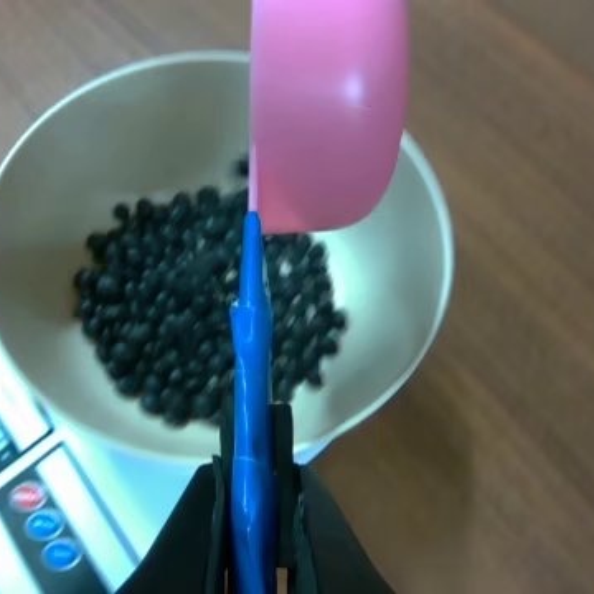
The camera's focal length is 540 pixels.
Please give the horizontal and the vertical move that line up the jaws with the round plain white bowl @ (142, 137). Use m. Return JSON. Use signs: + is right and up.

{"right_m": -0.054, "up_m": 0.036}

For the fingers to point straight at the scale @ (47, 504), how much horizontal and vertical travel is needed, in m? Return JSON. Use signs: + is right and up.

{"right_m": -0.091, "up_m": -0.103}

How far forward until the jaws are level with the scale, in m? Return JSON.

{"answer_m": 0.096}

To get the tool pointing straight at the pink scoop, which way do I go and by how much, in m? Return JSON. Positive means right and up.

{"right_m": 0.014, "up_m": 0.073}

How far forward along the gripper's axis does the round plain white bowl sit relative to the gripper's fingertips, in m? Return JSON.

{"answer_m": 0.177}

